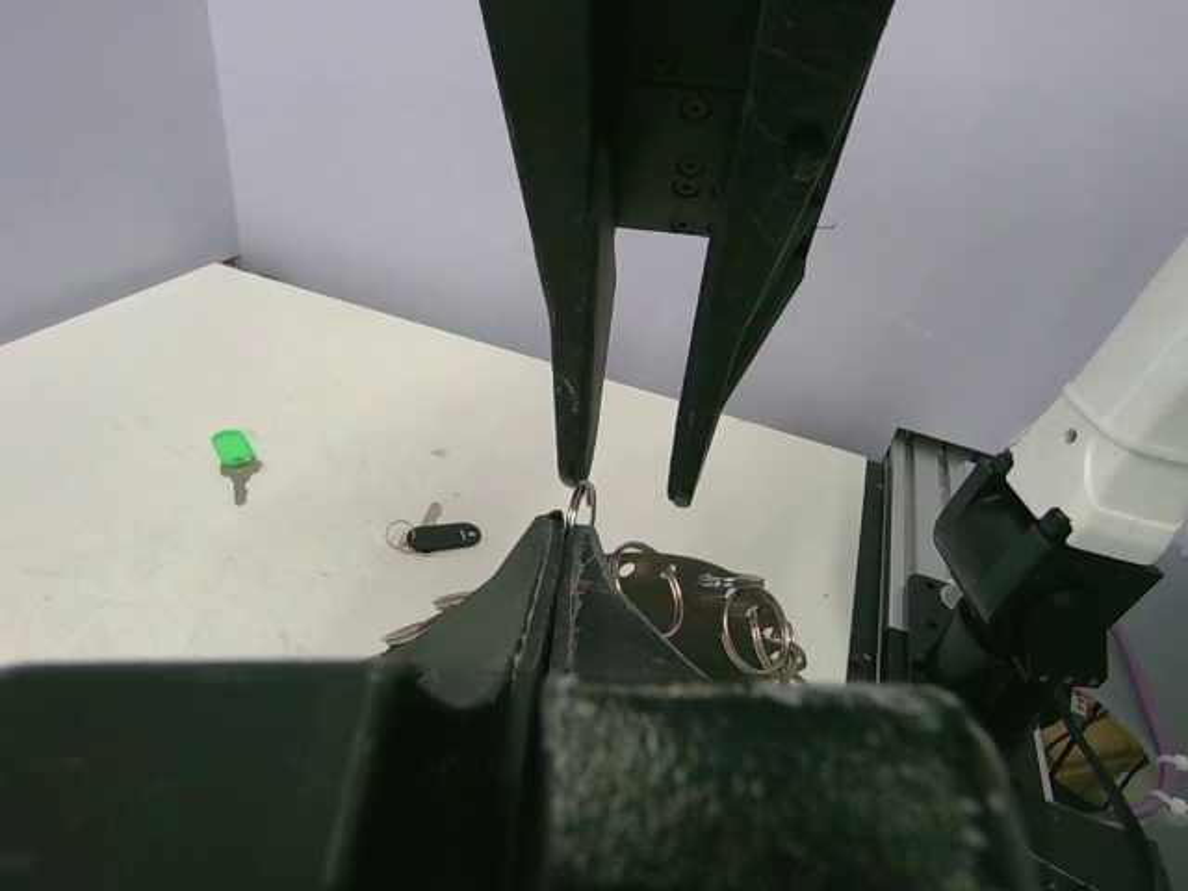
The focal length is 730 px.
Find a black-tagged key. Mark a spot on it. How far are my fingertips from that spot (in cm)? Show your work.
Where the fingertips would meet: pixel (565, 537), depth: about 14.9 cm
Black-tagged key: pixel (427, 539), depth: about 47.3 cm
Forward = object depth - fingertip depth = 47.3 - 14.9 = 32.4 cm
Right of the fingertips: about -10.0 cm
Down from the fingertips: about 3.8 cm
Straight-line distance = sqrt(forward^2 + right^2 + down^2) = sqrt(32.4^2 + (-10.0)^2 + 3.8^2) = 34.1 cm
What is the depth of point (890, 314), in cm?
61.9
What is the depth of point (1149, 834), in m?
0.374
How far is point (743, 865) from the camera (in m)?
0.029
